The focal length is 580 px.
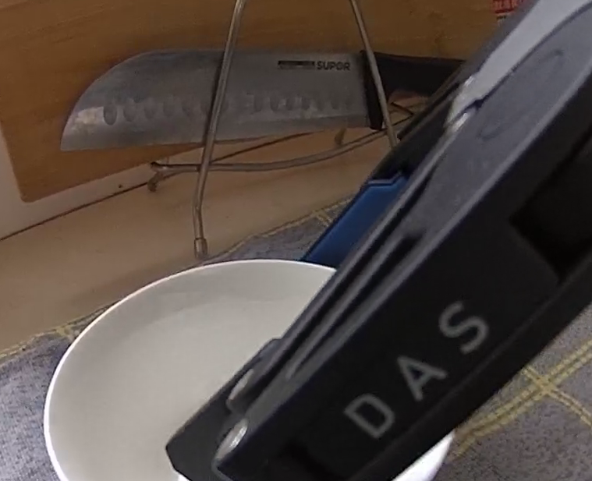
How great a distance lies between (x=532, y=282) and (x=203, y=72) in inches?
9.95

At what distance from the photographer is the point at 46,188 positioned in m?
0.260

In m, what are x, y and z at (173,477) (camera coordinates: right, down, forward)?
(-0.038, 0.074, 0.169)

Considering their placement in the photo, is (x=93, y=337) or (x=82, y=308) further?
(x=82, y=308)

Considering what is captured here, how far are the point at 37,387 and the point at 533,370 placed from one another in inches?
8.12

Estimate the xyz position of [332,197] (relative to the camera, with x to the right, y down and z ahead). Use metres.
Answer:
(0.022, -0.026, 0.353)

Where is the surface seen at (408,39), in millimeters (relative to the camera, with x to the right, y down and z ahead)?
(75, -134, 363)

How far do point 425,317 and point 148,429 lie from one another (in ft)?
0.436

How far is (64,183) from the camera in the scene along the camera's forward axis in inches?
10.39

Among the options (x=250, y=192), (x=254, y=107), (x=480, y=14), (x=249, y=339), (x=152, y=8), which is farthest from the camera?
(x=480, y=14)

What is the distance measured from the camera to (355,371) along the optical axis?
67 mm

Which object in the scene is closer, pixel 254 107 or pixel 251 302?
pixel 251 302

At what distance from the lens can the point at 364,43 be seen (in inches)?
12.49

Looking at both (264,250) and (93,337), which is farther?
(264,250)

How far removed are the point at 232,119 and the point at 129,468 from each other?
0.196 metres

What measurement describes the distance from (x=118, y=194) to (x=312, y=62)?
159mm

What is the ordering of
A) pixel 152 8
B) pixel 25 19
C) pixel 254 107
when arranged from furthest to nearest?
pixel 254 107, pixel 152 8, pixel 25 19

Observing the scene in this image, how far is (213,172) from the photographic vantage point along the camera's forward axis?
0.388 meters

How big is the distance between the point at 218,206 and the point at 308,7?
0.132m

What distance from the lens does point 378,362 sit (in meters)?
0.066

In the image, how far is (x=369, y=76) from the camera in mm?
332

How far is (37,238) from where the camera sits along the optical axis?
1.101 ft

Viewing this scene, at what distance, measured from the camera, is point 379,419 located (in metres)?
0.068
